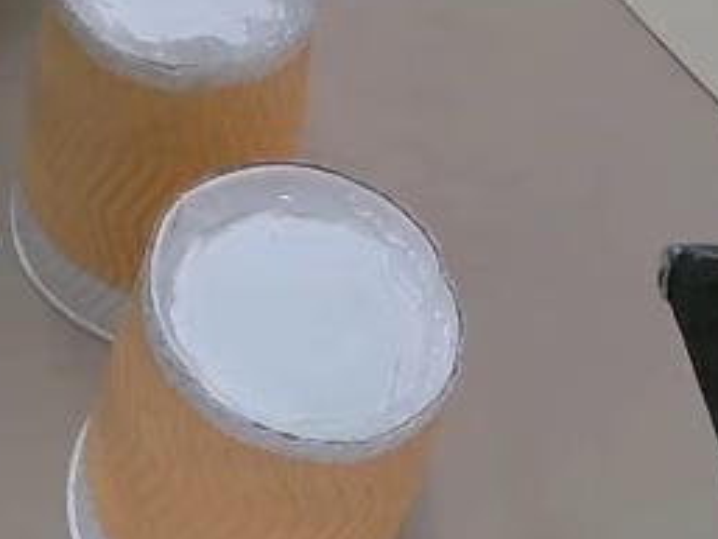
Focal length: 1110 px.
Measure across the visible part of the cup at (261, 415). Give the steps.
Physical span ≈ 5.5 cm
Opposite edges: (111, 360), (420, 475)
Apparent span = √((420 - 111)² + (475 - 360)²) = 330 px
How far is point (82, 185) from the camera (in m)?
0.224
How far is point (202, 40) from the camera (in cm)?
20.8
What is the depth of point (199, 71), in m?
0.204
